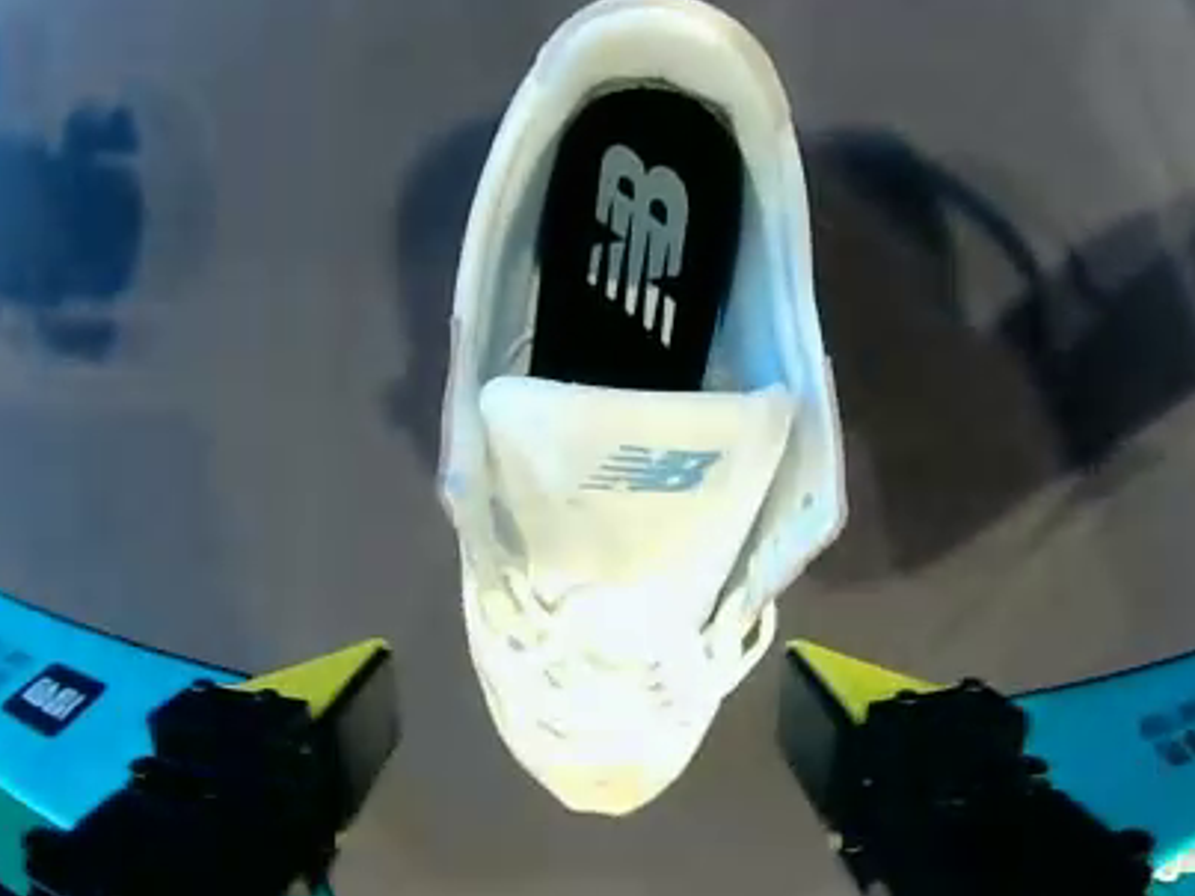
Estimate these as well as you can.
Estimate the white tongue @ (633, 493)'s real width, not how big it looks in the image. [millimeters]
60 mm.
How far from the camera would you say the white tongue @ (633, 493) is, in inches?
5.5 in.
